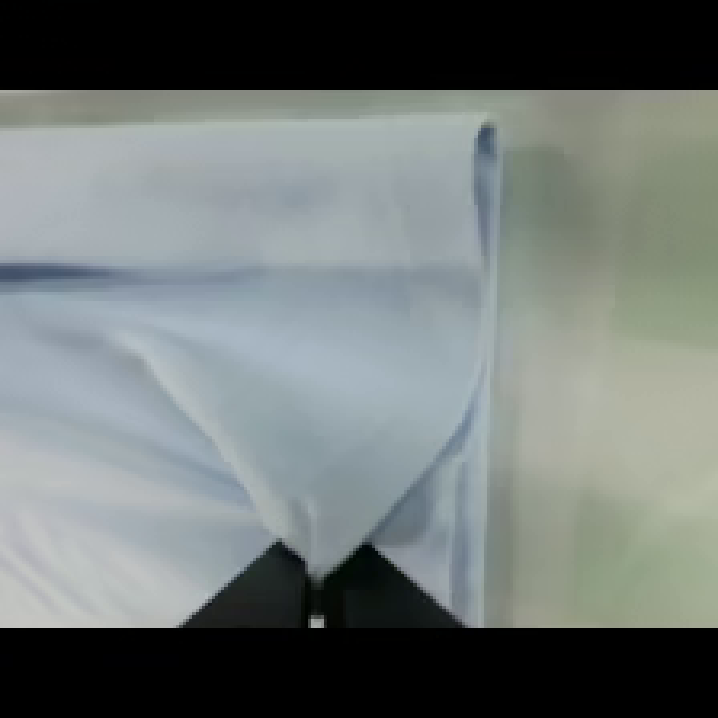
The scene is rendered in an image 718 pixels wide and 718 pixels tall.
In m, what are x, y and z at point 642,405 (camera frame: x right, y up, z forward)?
(0.074, -0.001, 0.164)

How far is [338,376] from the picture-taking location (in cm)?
19.9

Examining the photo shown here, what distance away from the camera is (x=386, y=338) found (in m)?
0.192

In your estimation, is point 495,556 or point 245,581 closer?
point 245,581

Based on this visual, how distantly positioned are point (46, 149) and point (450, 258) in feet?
0.401

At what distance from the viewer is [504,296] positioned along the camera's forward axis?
0.170m

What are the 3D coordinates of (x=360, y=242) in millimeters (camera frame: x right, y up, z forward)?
(12, 39, 184)

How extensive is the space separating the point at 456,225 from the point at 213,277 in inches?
2.79

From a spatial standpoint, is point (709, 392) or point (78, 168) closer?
point (709, 392)

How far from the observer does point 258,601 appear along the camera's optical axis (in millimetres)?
141

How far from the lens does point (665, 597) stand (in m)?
0.184

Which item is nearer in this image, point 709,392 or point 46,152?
point 709,392

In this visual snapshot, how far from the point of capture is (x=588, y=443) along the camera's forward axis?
0.576 ft

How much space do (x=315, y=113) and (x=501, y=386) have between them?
79 millimetres

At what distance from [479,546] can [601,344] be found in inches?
2.73

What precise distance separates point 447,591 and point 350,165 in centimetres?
12.1

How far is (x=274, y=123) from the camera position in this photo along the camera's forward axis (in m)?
0.181

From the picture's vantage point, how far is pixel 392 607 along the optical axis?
0.139 meters

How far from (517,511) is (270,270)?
0.302 ft

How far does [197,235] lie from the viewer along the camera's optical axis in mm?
201

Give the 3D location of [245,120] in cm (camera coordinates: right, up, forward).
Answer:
(-1.7, 7.0, 18.4)
